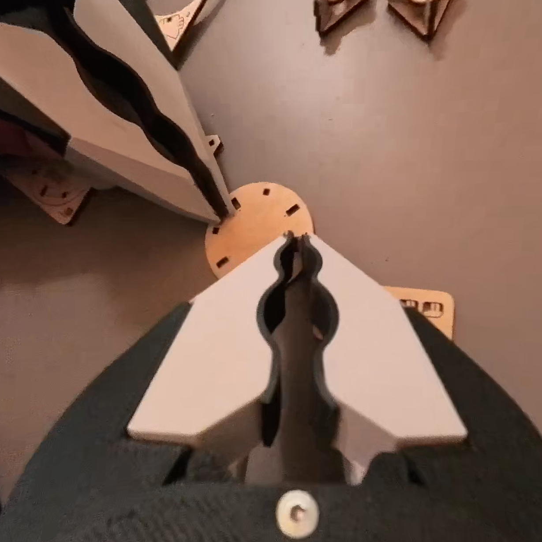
<question>Say the depth of pixel [185, 38]. Report lengths in cm. No need to be exact.</question>
<answer>about 20 centimetres</answer>
<question>Camera-to-pixel [5, 495] range in cm? No need to be exact.</question>
<answer>about 19 centimetres</answer>
<question>What distance separates pixel [432, 180] from the camera in cm? No need to be exact.</question>
<answer>about 14 centimetres</answer>
<question>If you measured straight from pixel [146, 98] to pixel [432, 180] with a ruler, what would you get in cm? No need to be exact.</question>
<answer>about 12 centimetres</answer>
<question>Is the camera closer to pixel [196, 38] than to pixel [385, 245]? (Y/N)</question>
<answer>N</answer>
<question>Please determine how far apart pixel [209, 216] and pixel [385, 245] are. Report lengths in cm. No need to be exact.</question>
<answer>about 8 centimetres</answer>
<question>Is pixel [209, 216] more distant from the camera than 7.6 centimetres? (Y/N)</question>
<answer>Y</answer>
